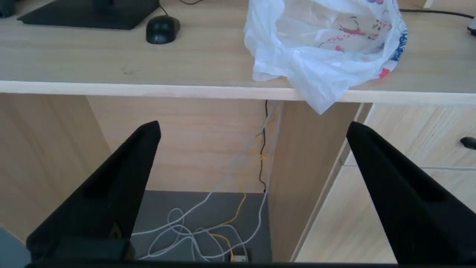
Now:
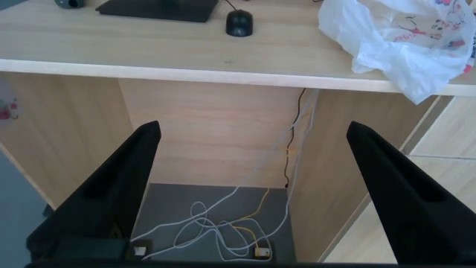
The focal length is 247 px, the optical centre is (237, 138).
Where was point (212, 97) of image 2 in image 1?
[177, 103]
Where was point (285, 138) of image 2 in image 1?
[258, 142]
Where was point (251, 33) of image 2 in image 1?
[172, 40]
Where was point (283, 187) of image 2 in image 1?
[261, 192]
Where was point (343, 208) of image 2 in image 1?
[301, 218]
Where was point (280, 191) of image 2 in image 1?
[258, 196]
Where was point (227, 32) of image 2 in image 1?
[147, 40]
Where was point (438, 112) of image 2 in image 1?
[363, 119]
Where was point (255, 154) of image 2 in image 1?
[229, 159]
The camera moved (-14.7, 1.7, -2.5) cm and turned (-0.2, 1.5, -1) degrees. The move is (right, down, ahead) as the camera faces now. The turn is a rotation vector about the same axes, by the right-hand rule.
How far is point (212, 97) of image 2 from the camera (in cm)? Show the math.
Same point in image 1: (177, 103)
Lens distortion: small
With the camera's turn undone = (177, 103) rotated by (0.2, -1.5, 1) degrees = (171, 101)
Parallax in x = 171 - 212 = -41 px
Pixels from centre = 171 - 237 = -66 px
Depth = (focal length * move right - pixels from centre * move ahead) / parallax = (247 * (-14.7) - (-66) * (-2.5)) / (-41) = (-3630.9 - 165) / (-41) = -3795.9 / (-41) = 92.6 cm
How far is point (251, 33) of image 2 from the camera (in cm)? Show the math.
Same point in image 1: (172, 40)
Lens distortion: small
With the camera's turn undone = (172, 40) rotated by (0.2, -1.5, 1) degrees = (167, 37)
Parallax in x = 167 - 251 = -84 px
Pixels from centre = 167 - 237 = -70 px
Depth = (focal length * move right - pixels from centre * move ahead) / parallax = (247 * (-14.7) - (-70) * (-2.5)) / (-84) = (-3630.9 - 175) / (-84) = -3805.9 / (-84) = 45.3 cm
